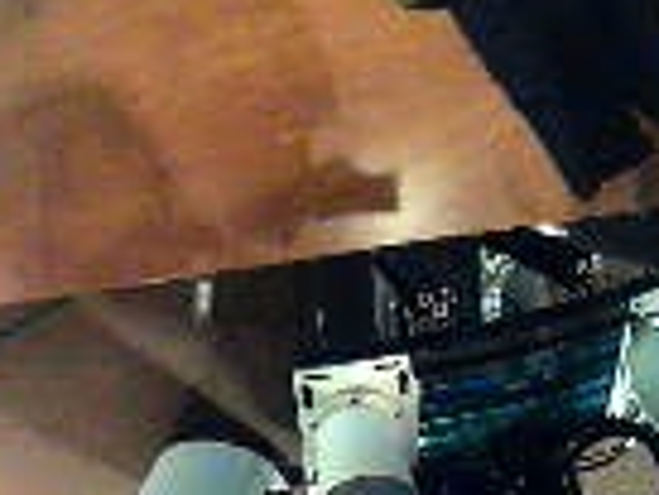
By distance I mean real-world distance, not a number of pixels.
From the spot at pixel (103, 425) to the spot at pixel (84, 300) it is 55.8 cm.
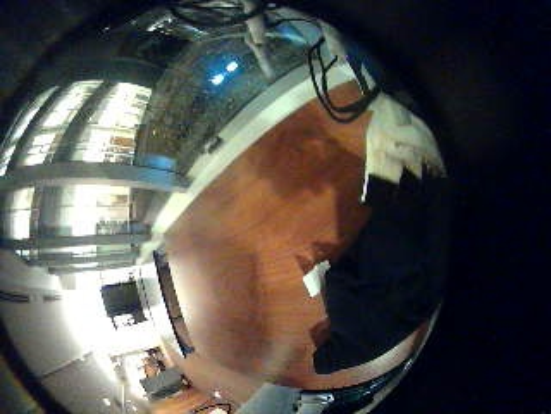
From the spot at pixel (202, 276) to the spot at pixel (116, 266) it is 450.3 cm.
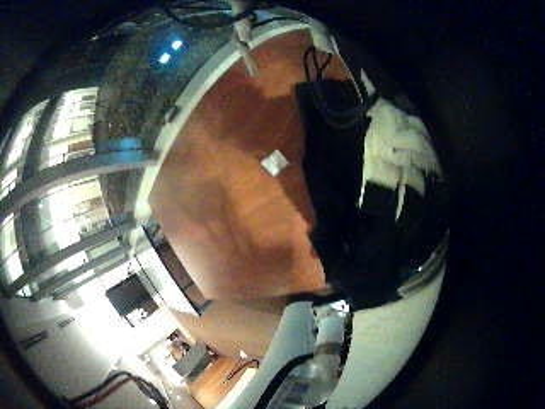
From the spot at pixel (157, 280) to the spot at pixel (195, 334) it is 476.5 cm.
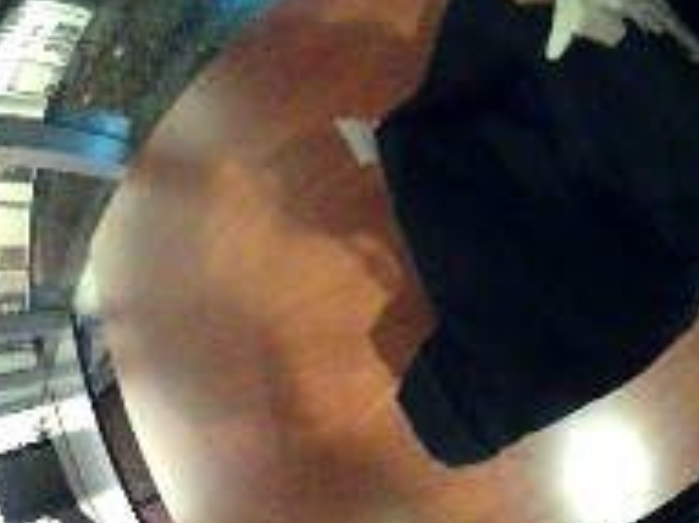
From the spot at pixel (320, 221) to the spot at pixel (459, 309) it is 12.4 cm.
